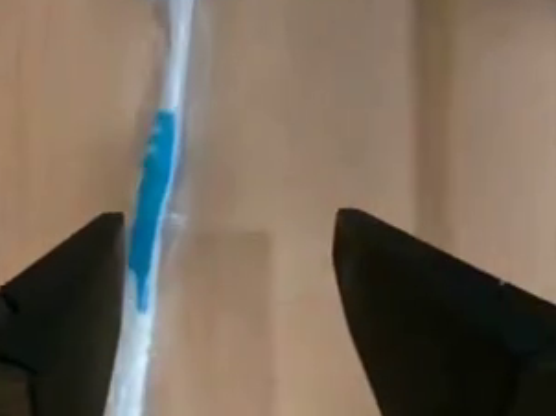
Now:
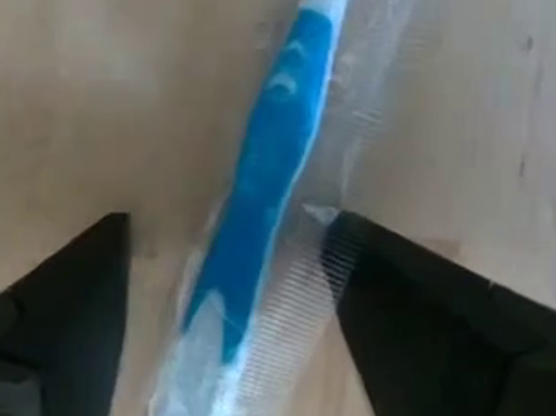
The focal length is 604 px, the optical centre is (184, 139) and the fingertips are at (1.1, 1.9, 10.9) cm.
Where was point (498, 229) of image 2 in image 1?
[288, 218]
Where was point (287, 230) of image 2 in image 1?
[165, 229]
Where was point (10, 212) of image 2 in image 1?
[11, 238]
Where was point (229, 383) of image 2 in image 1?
[144, 323]
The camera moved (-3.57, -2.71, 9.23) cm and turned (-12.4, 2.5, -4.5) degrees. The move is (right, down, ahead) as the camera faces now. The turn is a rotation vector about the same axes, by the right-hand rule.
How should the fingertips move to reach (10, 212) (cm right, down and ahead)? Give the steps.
Same point in image 1: (11, 238)
Lens distortion: small
Corrected for the turn = (11, 238) rotated by (12.4, -2.5, 4.5) degrees = (-18, 92)
Disparity in y = 92 − 212 = -120 px
Pixels from centre = 92 − 139 = -47 px
Depth = (focal length × move down − pixels from centre × move ahead) / disparity = (604 × (-2.71) − (-47) × 9.23) / (-120) = (-1636.84 − (-433.81)) / (-120) = -1203.03 / (-120) = 10.0 cm
Right of the camera = (x − centre x) × depth / focal length = (10 − 184) × 10.0 / 604 = -2.9 cm
Down from the camera = (y − centre y) × depth / focal length = (212 − 139) × 10.0 / 604 = 1.2 cm
Offset = (right, down, depth) − fingertips = (-2.9, 1.2, 10.0) − (1.1, 1.9, 10.9) = (-4.0, -0.7, -0.9) cm
Between the fingers? maybe
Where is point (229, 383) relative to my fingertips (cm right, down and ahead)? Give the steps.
Same point in image 1: (144, 323)
Lens distortion: small
Corrected for the turn = (144, 323) rotated by (12.4, -2.5, 4.5) degrees = (111, 183)
Disparity in y = 183 − 383 = -200 px
Pixels from centre = 183 − 139 = 44 px
Depth = (focal length × move down − pixels from centre × move ahead) / disparity = (604 × (-2.71) − 44 × 9.23) / (-200) = (-1636.84 − 406.12) / (-200) = -2042.96 / (-200) = 10.2 cm
Right of the camera = (x − centre x) × depth / focal length = (229 − 184) × 10.2 / 604 = 0.8 cm
Down from the camera = (y − centre y) × depth / focal length = (383 − 139) × 10.2 / 604 = 4.1 cm
Offset = (right, down, depth) − fingertips = (0.8, 4.1, 10.2) − (1.1, 1.9, 10.9) = (-0.3, 2.2, -0.7) cm
Between the fingers? no
